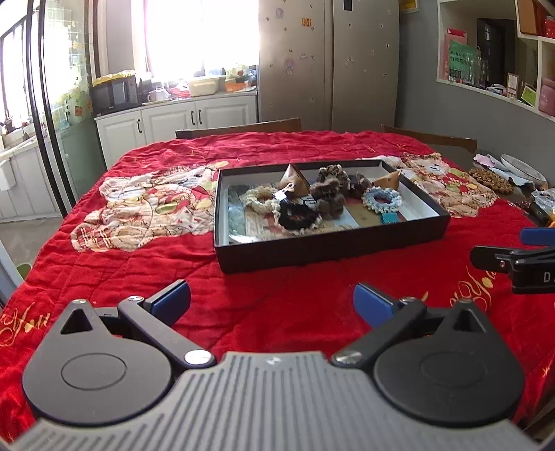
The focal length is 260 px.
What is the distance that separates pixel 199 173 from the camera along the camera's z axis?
52.6 cm

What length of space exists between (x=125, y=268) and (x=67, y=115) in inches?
81.98

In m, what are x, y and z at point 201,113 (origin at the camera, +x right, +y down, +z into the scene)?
(-0.551, -0.794, 1.759)

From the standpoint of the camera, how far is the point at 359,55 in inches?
51.26

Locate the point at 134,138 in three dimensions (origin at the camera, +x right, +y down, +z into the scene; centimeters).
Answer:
(-113.1, -66.1, 178.1)

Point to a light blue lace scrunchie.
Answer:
[382, 201]

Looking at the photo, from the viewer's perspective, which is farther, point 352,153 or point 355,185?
point 352,153

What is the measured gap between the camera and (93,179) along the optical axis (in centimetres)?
186.0

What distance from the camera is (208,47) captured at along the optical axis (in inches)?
73.09

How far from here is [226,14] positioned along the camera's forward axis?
169.2 cm

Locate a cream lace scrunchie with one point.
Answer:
(258, 201)

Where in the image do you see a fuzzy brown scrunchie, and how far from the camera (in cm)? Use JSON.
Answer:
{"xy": [330, 200], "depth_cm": 35.5}

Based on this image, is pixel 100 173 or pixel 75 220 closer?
pixel 75 220

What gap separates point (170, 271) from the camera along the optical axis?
288mm

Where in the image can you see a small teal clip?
(389, 218)

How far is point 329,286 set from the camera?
0.27 m

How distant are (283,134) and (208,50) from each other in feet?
5.89

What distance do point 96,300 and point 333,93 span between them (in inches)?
62.63

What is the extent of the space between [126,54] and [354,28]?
6.311 ft

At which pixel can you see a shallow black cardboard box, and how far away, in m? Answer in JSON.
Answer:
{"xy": [330, 248], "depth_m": 0.290}

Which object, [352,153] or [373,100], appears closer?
[352,153]

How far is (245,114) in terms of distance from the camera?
5.884 ft
